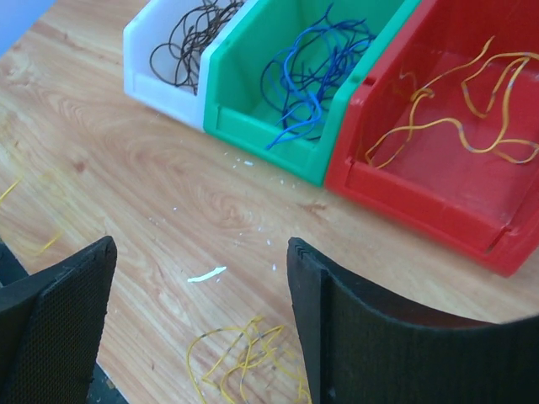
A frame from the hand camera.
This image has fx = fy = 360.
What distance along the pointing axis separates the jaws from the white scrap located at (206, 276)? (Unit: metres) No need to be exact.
0.06 m
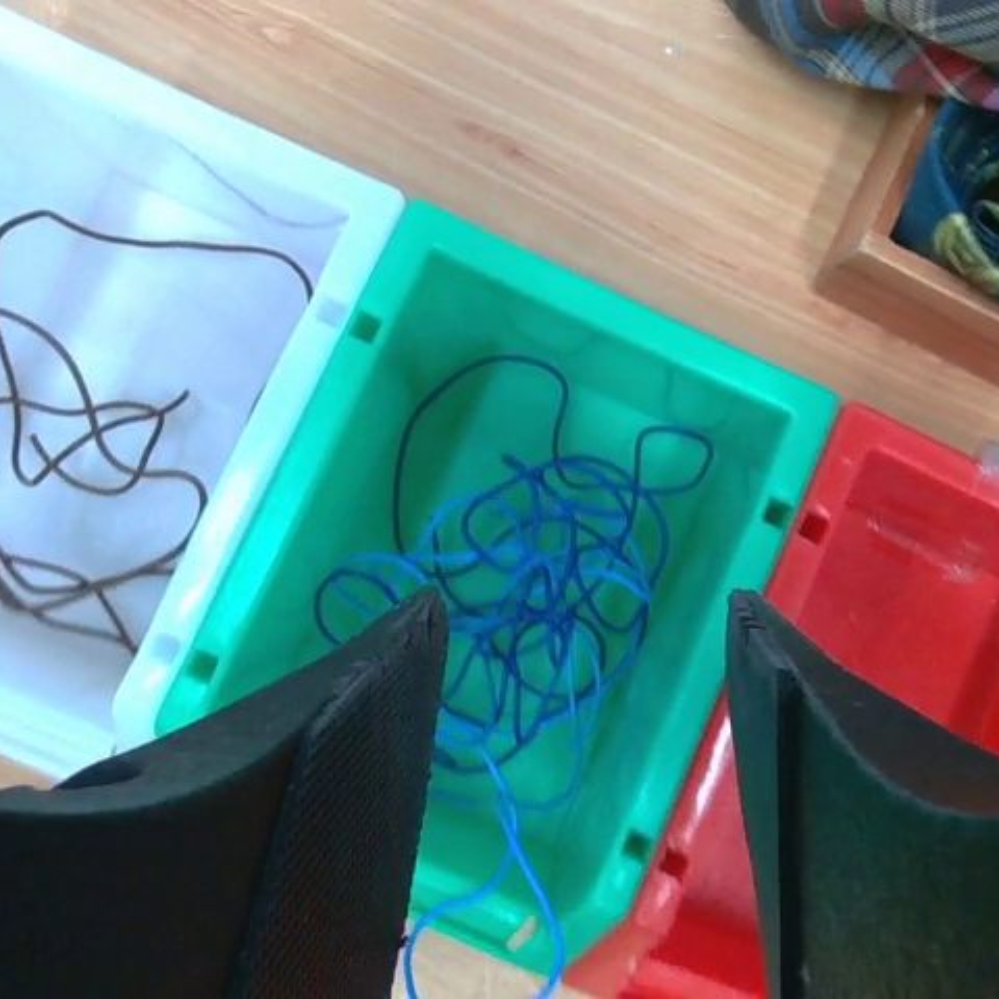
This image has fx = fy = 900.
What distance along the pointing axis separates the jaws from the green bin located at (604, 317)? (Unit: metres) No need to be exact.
0.10 m
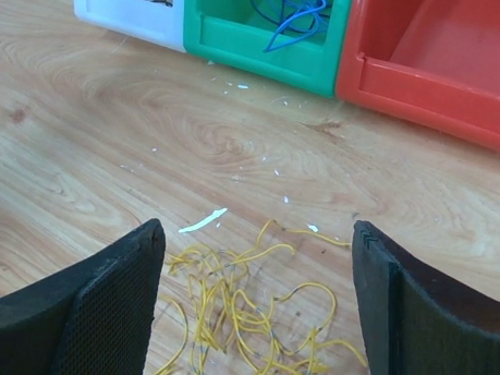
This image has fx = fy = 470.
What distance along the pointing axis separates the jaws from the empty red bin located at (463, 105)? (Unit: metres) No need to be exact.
0.11 m
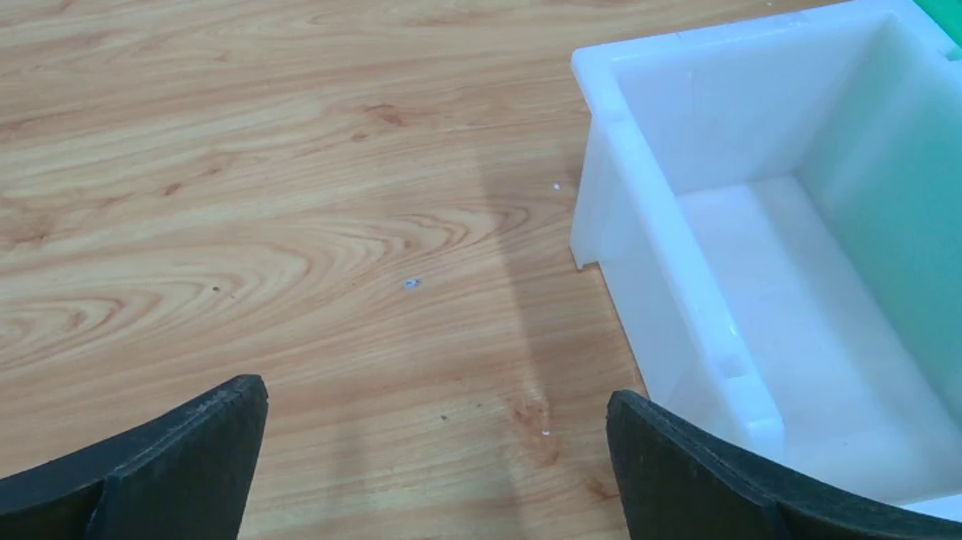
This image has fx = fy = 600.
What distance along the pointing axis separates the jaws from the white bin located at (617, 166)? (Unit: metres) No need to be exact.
0.07 m
